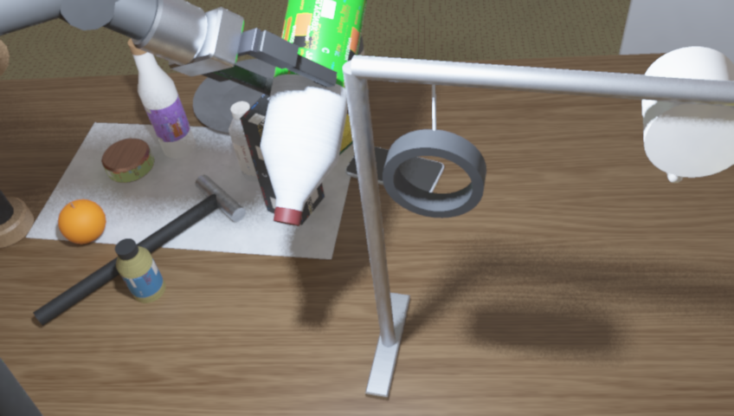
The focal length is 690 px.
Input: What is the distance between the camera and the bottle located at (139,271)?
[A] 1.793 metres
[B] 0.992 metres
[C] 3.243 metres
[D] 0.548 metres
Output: B
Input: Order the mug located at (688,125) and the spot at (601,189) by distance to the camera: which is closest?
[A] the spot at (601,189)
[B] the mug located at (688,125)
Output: B
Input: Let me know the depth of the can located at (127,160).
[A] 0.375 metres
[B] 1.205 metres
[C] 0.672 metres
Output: B
